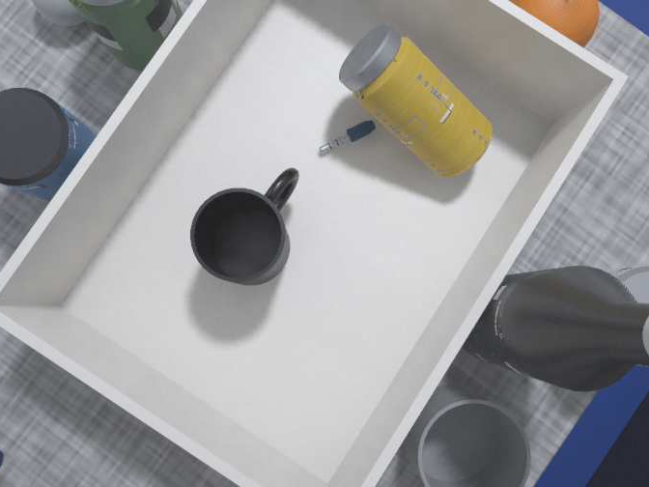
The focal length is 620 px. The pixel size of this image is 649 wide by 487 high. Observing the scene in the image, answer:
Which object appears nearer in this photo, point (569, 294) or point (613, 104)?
point (569, 294)

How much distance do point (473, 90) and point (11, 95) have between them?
1.277ft

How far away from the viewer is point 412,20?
21.95 inches

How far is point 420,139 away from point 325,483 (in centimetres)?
30.4

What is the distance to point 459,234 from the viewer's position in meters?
0.565

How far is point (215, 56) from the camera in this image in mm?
541

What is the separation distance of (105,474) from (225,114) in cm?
33.5

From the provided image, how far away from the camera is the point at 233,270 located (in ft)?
1.816

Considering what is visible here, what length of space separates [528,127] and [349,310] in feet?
0.781

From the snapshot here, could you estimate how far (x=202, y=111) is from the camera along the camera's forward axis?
1.872ft

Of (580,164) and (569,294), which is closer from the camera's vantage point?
(569,294)

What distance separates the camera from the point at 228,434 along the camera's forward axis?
19.55 inches

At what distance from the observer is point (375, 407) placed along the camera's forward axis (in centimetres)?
54.9

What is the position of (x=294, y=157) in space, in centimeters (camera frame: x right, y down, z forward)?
(-2.8, -7.9, 56.8)

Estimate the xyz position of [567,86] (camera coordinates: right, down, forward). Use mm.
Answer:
(198, -128, 505)

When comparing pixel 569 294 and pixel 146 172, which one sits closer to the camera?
pixel 569 294

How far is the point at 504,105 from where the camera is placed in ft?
1.892

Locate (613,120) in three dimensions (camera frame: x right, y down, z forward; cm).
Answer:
(27.1, -11.6, 58.1)

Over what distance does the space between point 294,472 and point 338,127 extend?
11.93 inches

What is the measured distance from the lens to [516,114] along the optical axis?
576 millimetres

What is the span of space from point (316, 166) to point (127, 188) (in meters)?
0.166
